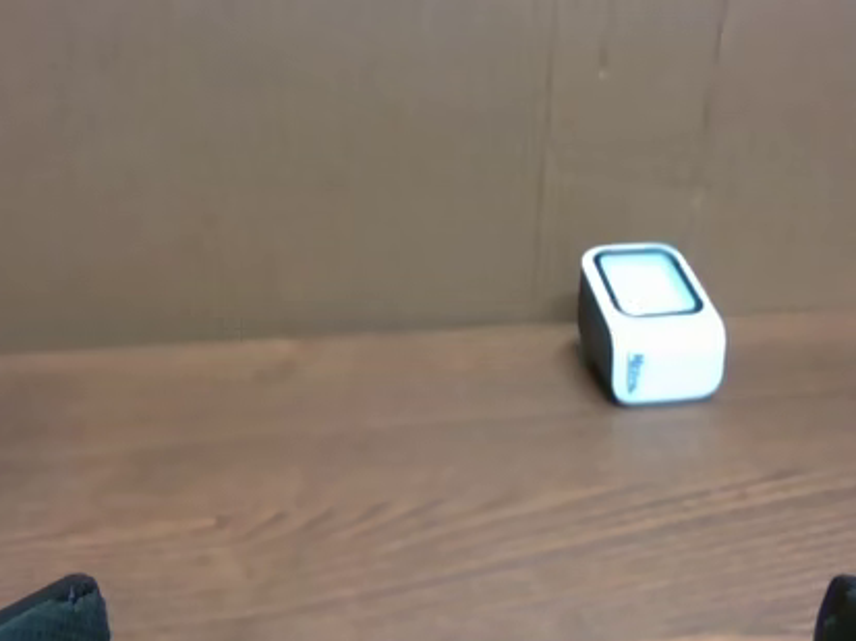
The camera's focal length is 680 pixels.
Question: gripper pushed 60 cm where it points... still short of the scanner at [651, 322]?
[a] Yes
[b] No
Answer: [b]

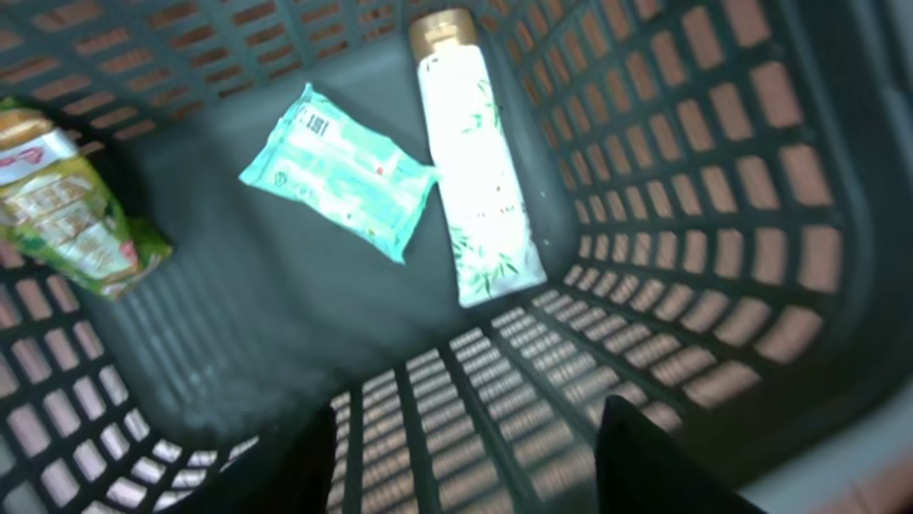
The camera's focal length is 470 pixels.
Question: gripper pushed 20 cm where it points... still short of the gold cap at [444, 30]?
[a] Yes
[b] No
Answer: [a]

